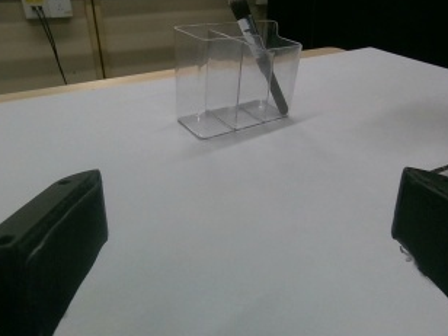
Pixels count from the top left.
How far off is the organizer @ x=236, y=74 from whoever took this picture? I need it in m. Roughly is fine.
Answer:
0.31 m.
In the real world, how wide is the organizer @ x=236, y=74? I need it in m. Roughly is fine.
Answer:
0.13 m.
